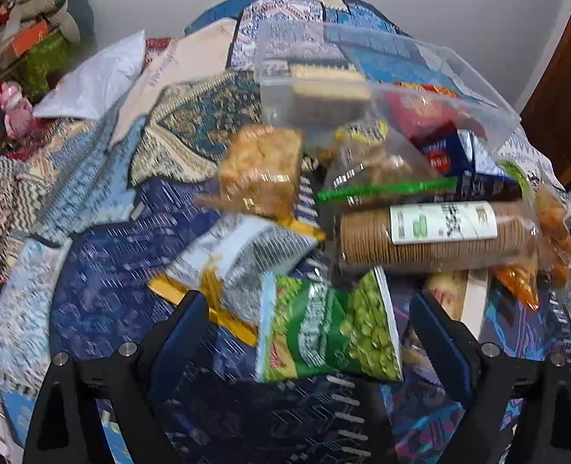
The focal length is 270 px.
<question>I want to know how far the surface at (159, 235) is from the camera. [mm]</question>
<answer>169 millimeters</answer>
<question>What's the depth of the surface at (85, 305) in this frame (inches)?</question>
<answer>5.6 inches</answer>
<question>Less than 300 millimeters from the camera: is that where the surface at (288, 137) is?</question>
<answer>yes</answer>
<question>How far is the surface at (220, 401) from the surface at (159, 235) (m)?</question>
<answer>0.111 meters</answer>
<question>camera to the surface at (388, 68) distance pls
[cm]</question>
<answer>32.4 centimeters</answer>
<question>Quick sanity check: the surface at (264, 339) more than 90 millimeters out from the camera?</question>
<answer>yes</answer>
